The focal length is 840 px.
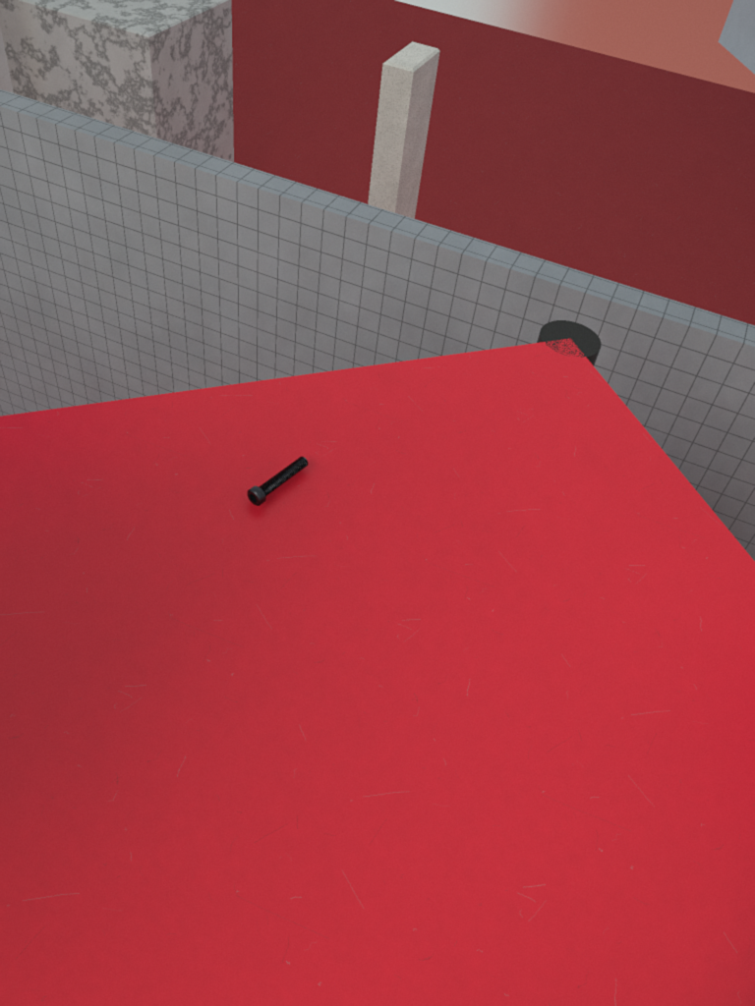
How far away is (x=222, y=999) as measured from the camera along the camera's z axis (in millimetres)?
131

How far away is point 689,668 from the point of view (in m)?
0.184

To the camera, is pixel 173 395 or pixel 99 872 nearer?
pixel 99 872

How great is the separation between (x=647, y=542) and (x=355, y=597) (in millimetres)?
76

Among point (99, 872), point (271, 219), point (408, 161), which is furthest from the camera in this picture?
point (408, 161)

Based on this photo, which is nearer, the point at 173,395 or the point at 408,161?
the point at 173,395

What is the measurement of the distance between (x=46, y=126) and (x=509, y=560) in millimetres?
451

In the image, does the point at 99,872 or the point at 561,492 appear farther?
the point at 561,492

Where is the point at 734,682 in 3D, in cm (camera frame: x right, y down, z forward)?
(7.8, 3.9, 18.3)

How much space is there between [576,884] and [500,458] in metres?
0.109

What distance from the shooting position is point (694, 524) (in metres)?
0.215

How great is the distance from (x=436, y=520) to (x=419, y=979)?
102 millimetres

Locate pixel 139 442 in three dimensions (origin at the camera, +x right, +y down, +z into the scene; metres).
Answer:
(-0.060, -0.015, 0.213)

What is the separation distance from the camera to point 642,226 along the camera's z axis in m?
2.801

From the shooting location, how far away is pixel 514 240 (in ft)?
8.672

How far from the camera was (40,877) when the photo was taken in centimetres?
14.0

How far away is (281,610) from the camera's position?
18.3 centimetres

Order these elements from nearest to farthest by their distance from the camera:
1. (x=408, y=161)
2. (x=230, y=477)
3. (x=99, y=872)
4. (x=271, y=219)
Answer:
1. (x=99, y=872)
2. (x=230, y=477)
3. (x=271, y=219)
4. (x=408, y=161)

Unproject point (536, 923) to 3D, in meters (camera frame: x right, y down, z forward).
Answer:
(0.027, 0.072, 0.144)

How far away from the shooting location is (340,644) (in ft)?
0.585

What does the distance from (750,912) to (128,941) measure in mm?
107

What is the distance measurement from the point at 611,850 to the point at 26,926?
10.1 cm

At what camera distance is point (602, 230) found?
9.027ft
